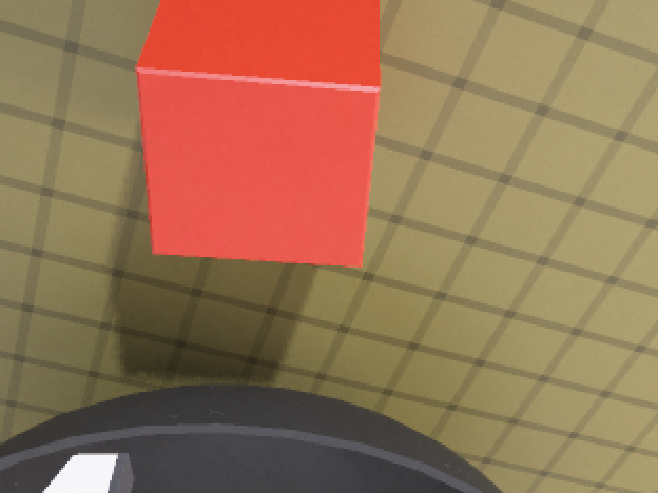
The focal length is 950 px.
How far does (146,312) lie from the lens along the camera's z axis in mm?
255

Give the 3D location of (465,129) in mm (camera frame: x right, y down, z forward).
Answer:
(31, -26, 215)

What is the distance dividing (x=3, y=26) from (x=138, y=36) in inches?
1.07

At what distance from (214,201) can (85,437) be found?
0.070m

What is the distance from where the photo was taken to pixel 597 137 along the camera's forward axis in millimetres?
214

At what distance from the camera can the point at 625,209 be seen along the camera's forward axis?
0.746 ft

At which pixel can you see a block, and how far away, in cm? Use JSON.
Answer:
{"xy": [260, 116], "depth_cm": 16.7}

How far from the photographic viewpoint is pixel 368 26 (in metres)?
0.179

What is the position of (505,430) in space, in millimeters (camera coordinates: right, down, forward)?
(53, 55, 282)

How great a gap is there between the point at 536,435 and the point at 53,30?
0.175 meters

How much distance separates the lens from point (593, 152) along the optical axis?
0.712ft

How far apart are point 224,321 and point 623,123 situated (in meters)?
0.114

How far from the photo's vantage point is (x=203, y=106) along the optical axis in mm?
166

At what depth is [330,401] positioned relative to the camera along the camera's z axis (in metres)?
0.234

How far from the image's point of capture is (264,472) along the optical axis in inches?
11.47
